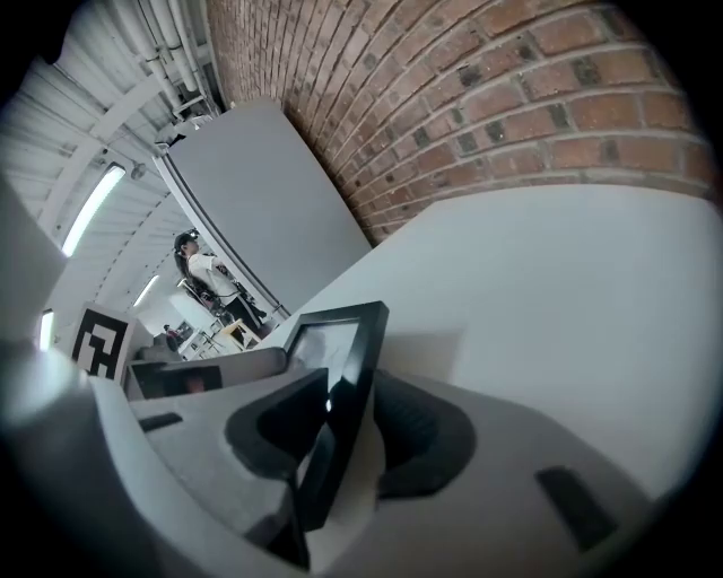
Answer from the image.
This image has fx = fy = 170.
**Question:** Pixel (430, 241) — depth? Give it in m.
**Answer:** ~0.256 meters

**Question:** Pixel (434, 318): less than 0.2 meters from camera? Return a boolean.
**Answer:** True

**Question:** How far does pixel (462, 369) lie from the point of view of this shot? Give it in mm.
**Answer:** ~95 millimeters

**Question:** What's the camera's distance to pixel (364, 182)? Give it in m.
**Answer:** ~0.597 meters

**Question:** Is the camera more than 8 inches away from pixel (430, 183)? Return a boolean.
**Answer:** True

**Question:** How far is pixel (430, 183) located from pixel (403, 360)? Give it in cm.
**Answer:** ~45.8 centimeters

